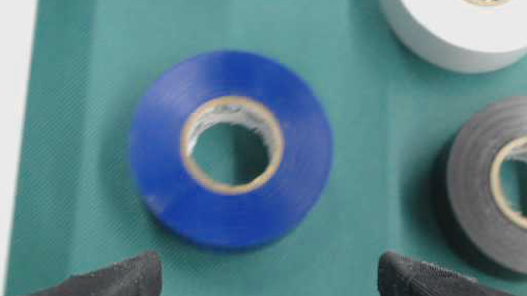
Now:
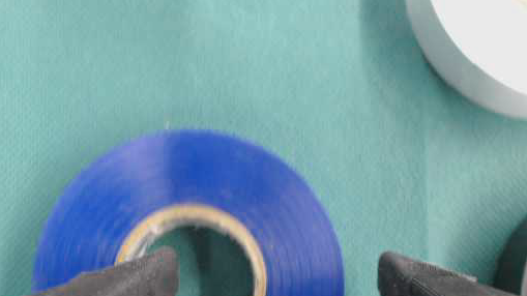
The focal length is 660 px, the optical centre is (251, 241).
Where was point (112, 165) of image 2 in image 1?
[185, 63]
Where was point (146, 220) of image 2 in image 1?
[204, 101]
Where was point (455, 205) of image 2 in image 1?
[407, 123]
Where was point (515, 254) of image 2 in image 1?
[445, 150]
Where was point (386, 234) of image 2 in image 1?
[360, 137]
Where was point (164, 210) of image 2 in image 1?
[217, 95]
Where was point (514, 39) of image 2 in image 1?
[447, 12]
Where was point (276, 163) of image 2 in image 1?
[292, 72]
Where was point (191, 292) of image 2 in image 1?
[226, 162]
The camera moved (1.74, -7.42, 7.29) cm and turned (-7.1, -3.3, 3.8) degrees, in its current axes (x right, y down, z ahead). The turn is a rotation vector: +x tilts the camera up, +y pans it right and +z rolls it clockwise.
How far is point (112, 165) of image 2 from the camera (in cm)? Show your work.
In image 1: (185, 63)
Lens distortion: small
Without the rotation = (185, 63) rotated by (7.1, 3.3, -3.8) degrees = (206, -23)
Disparity in y = -23 − 165 = -188 px
Pixels from centre = -23 − 241 = -264 px
Depth = (focal length × move down − pixels from centre × move ahead) ÷ disparity = (660 × (-7.42) − (-264) × 7.29) ÷ (-188) = (-4897.2 − (-1924.56)) ÷ (-188) = -2972.64 ÷ (-188) = 15.8 cm
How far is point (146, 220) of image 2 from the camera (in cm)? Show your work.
In image 1: (204, 101)
Lens distortion: small
Without the rotation = (204, 101) rotated by (7.1, 3.3, -3.8) degrees = (229, 16)
Disparity in y = 16 − 220 = -204 px
Pixels from centre = 16 − 241 = -225 px
Depth = (focal length × move down − pixels from centre × move ahead) ÷ disparity = (660 × (-7.42) − (-225) × 7.29) ÷ (-204) = (-4897.2 − (-1640.25)) ÷ (-204) = -3256.95 ÷ (-204) = 16.0 cm
